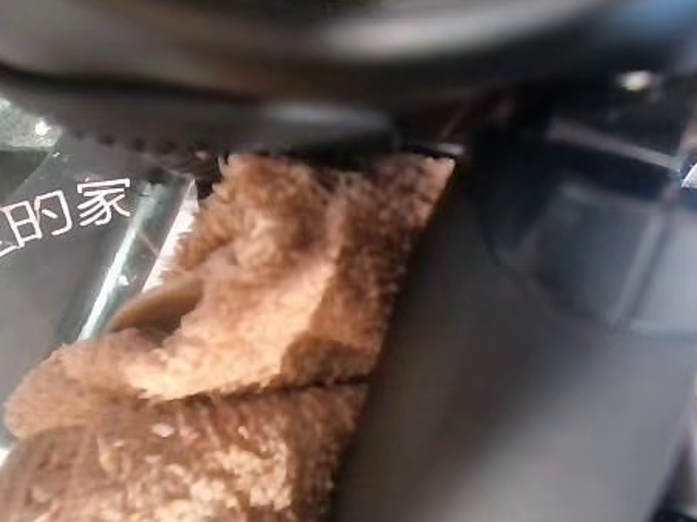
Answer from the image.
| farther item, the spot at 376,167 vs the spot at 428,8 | The spot at 376,167. |
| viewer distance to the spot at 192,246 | 0.079 m. |
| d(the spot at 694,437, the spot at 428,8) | 0.079 m. |
